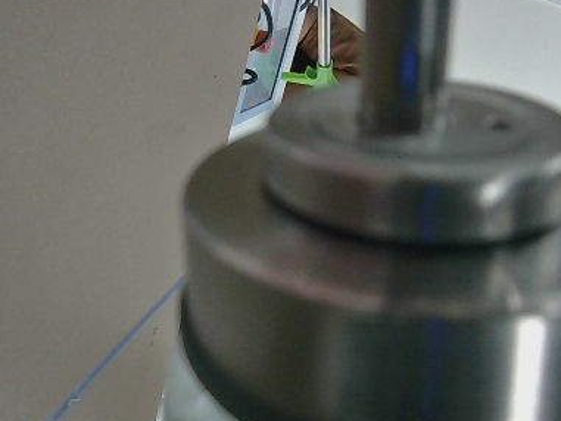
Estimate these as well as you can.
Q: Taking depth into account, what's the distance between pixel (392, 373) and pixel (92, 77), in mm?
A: about 222 millimeters
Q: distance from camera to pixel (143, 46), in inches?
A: about 15.3 inches
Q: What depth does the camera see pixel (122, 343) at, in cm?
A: about 56.1 centimeters
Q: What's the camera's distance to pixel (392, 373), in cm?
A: about 20.9 centimeters
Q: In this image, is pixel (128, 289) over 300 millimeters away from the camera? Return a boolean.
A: true
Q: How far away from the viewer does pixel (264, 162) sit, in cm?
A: about 26.2 centimeters
